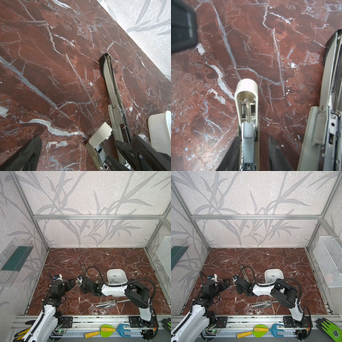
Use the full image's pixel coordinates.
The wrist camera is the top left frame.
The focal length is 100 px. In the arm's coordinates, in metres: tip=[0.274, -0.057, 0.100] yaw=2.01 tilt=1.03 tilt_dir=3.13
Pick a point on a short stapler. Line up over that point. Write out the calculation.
Short stapler: at (99, 140)
Going straight down, the gripper lands at: (52, 136)
Offset right in the image: about 0.057 m
Offset up in the image: about -0.007 m
Image right, in the arm's axes = (cos(yaw), sin(yaw)) = (cos(2.01), sin(2.01)) = (-0.425, 0.905)
Image up, in the arm's axes = (-sin(yaw), cos(yaw)) = (-0.905, -0.425)
Move = offset right * image right + offset up * image up = 0.057 * (-0.425, 0.905) + (-0.007) * (-0.905, -0.425) = (-0.018, 0.055) m
New position = tip + move = (0.274, -0.057) + (-0.018, 0.055) = (0.256, -0.002) m
Length of the move = sqrt((-0.018)^2 + 0.055^2) = 0.058 m
Lined up before moving (within 0.02 m)? 0.058 >= 0.02, so no
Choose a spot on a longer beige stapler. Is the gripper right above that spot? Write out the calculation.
Longer beige stapler: at (112, 88)
Going straight down, the gripper lands at: (52, 136)
Offset right in the image: about 0.134 m
Offset up in the image: about 0.101 m
Image right, in the arm's axes = (cos(yaw), sin(yaw)) = (cos(2.01), sin(2.01)) = (-0.425, 0.905)
Image up, in the arm's axes = (-sin(yaw), cos(yaw)) = (-0.905, -0.425)
Move = offset right * image right + offset up * image up = 0.134 * (-0.425, 0.905) + 0.101 * (-0.905, -0.425) = (-0.148, 0.078) m
New position = tip + move = (0.274, -0.057) + (-0.148, 0.078) = (0.126, 0.021) m
Length of the move = sqrt((-0.148)^2 + 0.078^2) = 0.167 m
Lined up (within 0.02 m)? 0.167 >= 0.02, so no
